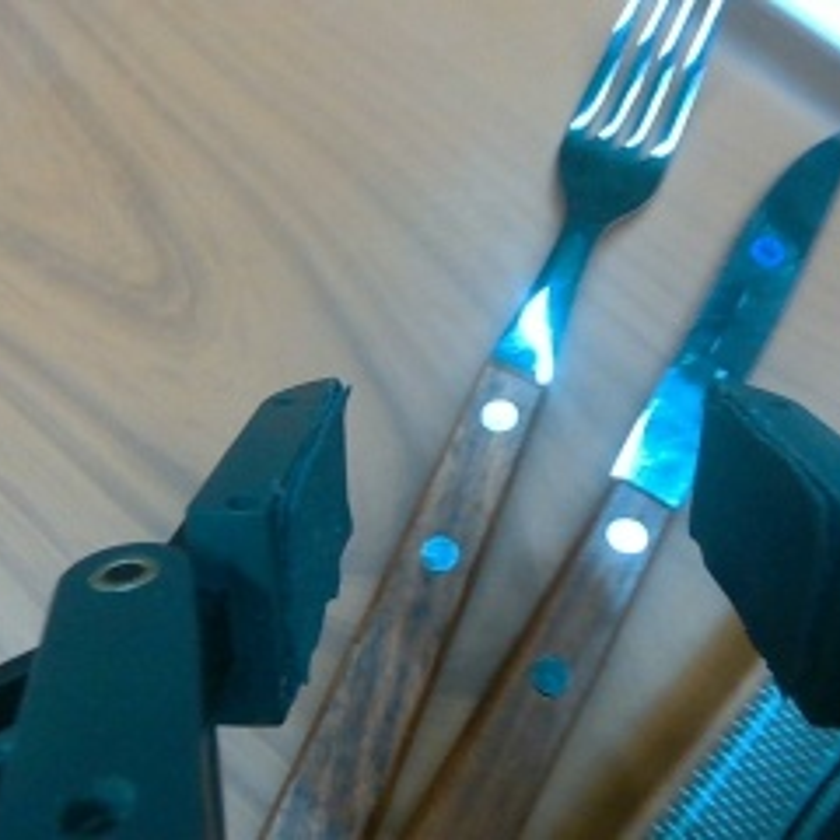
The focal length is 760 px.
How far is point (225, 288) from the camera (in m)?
0.152
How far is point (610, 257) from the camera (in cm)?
16.1
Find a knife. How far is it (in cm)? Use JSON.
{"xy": [481, 796], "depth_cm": 11.3}
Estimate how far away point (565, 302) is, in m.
0.152
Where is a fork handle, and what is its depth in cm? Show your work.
Pixel: (330, 799)
Edges: (376, 598), (449, 632)
Size in the image = √((449 − 376)² + (632 − 598)²) = 81 px
Physical size ≈ 1.3 cm
Depth = focal length × physical size ÷ size in the image = 760 × 1.3 ÷ 81 = 12.2 cm
